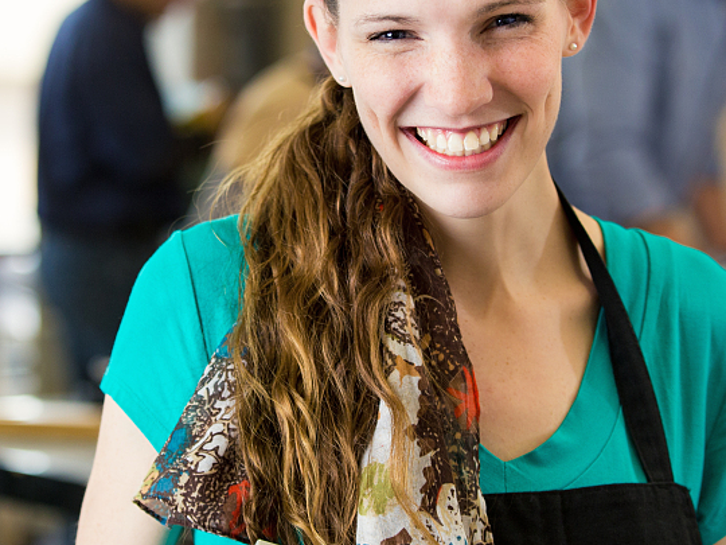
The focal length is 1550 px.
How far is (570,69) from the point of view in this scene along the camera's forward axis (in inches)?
141

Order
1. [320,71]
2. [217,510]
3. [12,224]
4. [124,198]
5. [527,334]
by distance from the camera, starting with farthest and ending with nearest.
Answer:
[12,224]
[124,198]
[320,71]
[527,334]
[217,510]

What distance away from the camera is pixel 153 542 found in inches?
41.8

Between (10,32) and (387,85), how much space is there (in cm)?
536

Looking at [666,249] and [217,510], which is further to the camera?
[666,249]

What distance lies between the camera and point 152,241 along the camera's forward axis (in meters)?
4.22

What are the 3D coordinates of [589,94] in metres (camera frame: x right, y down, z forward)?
(0.51, -0.40, 3.55)

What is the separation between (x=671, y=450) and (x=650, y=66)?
2.59 m

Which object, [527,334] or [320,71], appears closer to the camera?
[527,334]

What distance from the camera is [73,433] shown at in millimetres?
2362

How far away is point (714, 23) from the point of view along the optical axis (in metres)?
3.72

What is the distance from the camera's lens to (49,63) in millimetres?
4146

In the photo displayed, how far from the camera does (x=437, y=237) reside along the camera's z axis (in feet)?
3.86

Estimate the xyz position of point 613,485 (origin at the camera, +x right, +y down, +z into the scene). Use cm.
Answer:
(18, 15, 112)

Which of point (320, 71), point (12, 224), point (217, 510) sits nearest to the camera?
point (217, 510)

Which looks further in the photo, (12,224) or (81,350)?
(12,224)

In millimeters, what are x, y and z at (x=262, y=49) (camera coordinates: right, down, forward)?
(-413, -922, 6385)

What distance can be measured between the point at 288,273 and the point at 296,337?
59mm

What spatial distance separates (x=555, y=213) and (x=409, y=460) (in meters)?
0.32

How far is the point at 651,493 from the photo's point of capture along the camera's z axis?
3.71 ft

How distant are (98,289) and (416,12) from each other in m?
3.21

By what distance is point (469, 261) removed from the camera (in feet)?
3.90

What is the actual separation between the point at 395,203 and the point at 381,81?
0.12 m
